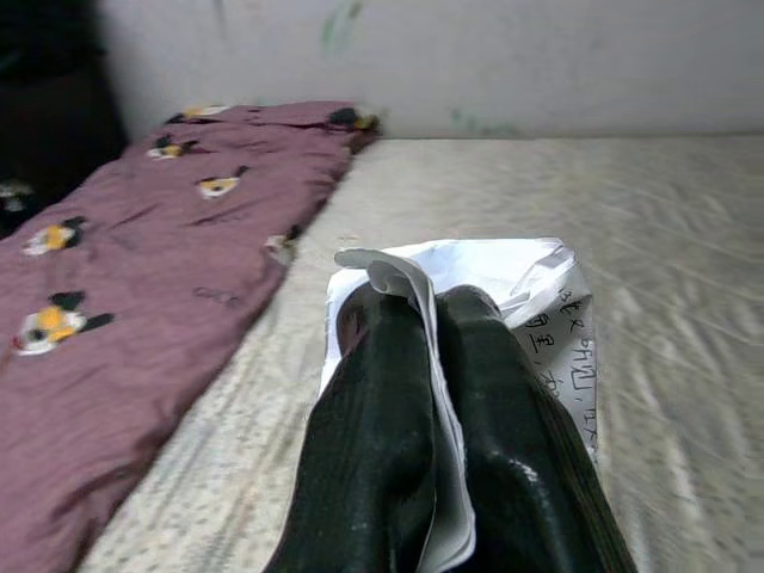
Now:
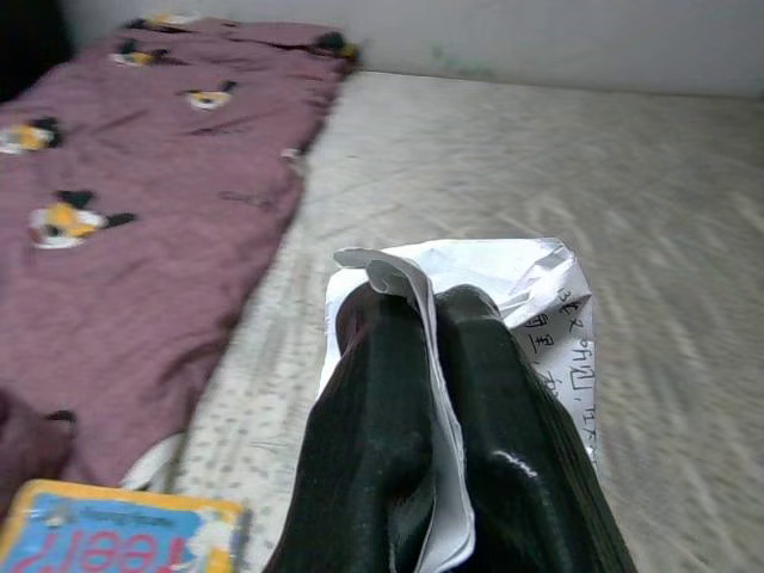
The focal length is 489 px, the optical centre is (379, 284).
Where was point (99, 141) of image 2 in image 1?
[111, 238]
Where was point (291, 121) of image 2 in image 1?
[287, 204]
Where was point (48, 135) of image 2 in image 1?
[71, 235]
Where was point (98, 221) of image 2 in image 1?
[79, 323]
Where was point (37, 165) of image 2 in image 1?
[51, 266]
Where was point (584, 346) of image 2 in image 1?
moved
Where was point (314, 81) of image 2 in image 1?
[324, 158]
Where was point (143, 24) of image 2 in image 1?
[181, 118]
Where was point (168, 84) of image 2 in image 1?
[188, 174]
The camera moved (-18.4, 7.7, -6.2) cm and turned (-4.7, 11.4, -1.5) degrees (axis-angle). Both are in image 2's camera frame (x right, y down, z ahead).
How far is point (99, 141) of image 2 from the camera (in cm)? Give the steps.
Match in image 1: (111, 238)
Lens distortion: small
Without the rotation = (111, 238) rotated by (4.7, -11.4, 1.5) degrees = (-36, 177)
Disparity in x = -36 - 99 = -135 px
Pixels from centre = -36 - 379 = -415 px
Depth = (focal length · move right - pixels from centre · move ahead) / disparity = (489 · (-18.4) - (-415) · (-6.2)) / (-135) = (-8997.6 - 2573) / (-135) = -11570.6 / (-135) = 85.7 cm
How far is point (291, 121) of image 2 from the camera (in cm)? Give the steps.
Match in image 1: (287, 204)
Lens distortion: small
Without the rotation = (287, 204) rotated by (4.7, -11.4, 1.5) degrees = (181, 152)
Disparity in x = 181 - 291 = -110 px
Pixels from centre = 181 - 379 = -198 px
Depth = (focal length · move right - pixels from centre · move ahead) / disparity = (489 · (-18.4) - (-198) · (-6.2)) / (-110) = (-8997.6 - 1227.6) / (-110) = -10225.2 / (-110) = 93.0 cm
